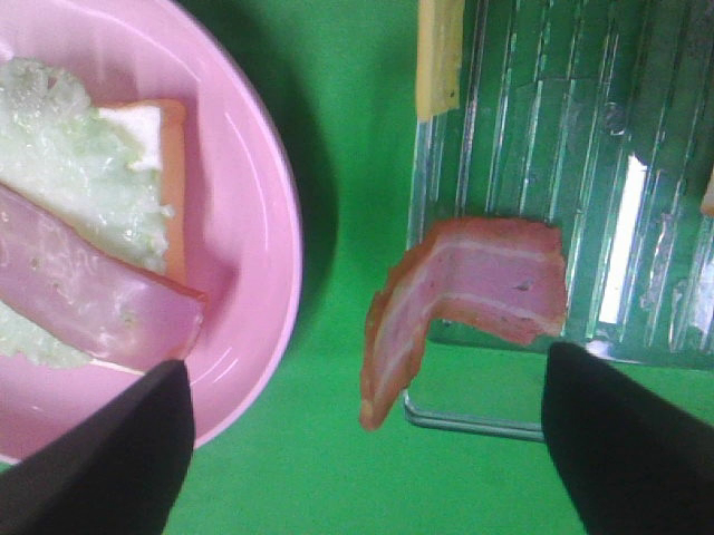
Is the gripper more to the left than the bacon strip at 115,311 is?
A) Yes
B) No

B

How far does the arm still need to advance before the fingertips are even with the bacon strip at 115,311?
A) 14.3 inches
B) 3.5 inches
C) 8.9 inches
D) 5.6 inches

B

